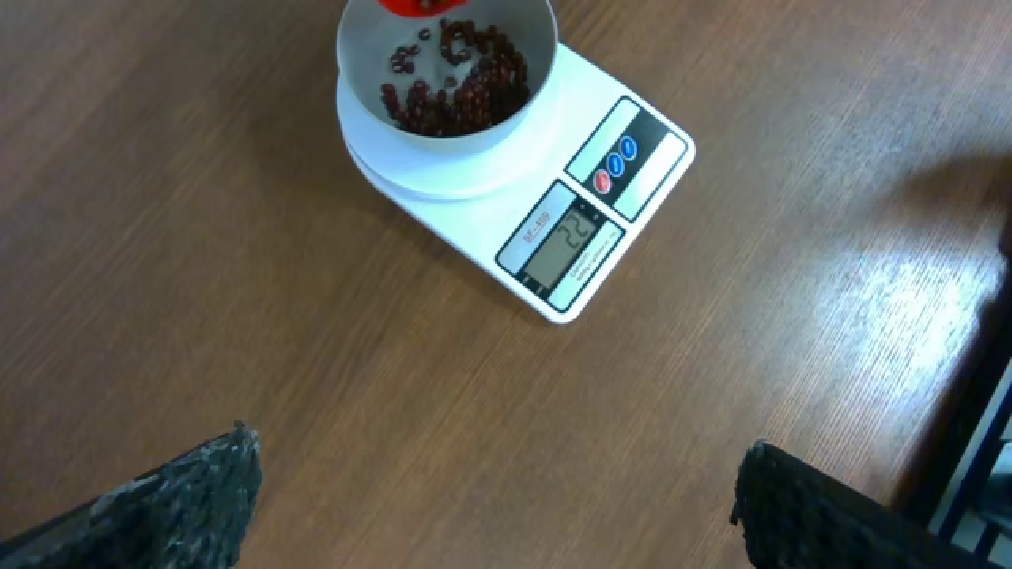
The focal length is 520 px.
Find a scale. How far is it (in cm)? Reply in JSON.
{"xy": [539, 204], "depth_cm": 32.4}
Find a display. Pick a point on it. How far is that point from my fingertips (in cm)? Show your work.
Where the fingertips would meet: at (501, 467), depth ≈ 9.5 cm
Display: at (560, 250), depth ≈ 32.1 cm
Ahead = object depth − fingertip depth = 32.1 − 9.5 = 22.6 cm
Right of the fingertips ≈ 3.5 cm
Down from the fingertips ≈ -5.6 cm
Straight-line distance = √(ahead² + right² + down²) = √(22.6² + 3.5² + (-5.6)²) = 23.5 cm
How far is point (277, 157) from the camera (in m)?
0.36
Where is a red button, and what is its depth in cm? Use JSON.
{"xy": [603, 180], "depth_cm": 32.9}
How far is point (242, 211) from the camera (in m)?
0.35
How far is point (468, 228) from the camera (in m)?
0.32
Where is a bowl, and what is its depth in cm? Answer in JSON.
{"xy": [373, 32], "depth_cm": 30.4}
